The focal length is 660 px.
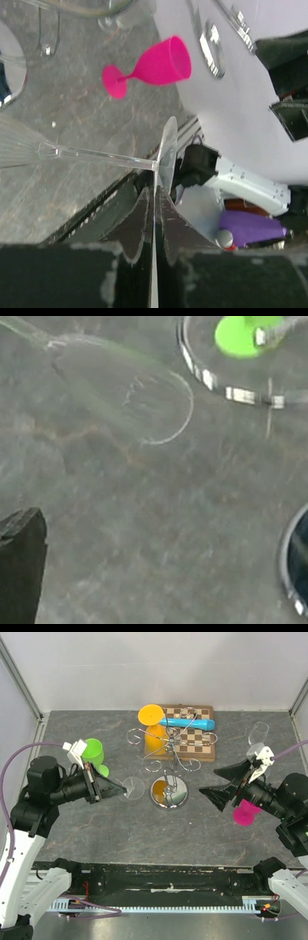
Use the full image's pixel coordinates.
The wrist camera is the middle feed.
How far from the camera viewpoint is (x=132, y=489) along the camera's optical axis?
58.6 cm

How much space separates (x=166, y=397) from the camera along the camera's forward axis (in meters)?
0.643

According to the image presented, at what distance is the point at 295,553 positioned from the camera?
494 mm

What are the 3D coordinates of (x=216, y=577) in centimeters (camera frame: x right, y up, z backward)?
(5.0, -8.4, -51.3)

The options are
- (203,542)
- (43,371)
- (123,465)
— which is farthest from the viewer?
(43,371)

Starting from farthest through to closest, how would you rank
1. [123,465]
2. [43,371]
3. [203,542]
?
[43,371]
[123,465]
[203,542]

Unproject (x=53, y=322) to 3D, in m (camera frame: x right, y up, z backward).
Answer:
(-0.113, 0.170, -0.760)

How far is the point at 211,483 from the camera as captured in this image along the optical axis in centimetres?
56.8

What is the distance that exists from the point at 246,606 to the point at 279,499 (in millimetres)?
98

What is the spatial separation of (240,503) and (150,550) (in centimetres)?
8.4

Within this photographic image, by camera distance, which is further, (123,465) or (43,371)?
(43,371)

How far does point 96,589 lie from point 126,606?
1.24 inches

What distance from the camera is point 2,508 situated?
0.614 metres

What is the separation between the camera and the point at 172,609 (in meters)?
0.509

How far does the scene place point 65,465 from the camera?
62.6 cm

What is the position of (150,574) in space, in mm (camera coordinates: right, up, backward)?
(-1, -84, -532)

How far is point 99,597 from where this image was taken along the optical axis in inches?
20.97

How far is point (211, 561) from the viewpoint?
523mm

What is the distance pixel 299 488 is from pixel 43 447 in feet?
0.833

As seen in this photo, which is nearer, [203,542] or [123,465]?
[203,542]

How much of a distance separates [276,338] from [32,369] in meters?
0.267

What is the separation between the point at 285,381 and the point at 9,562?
521 mm
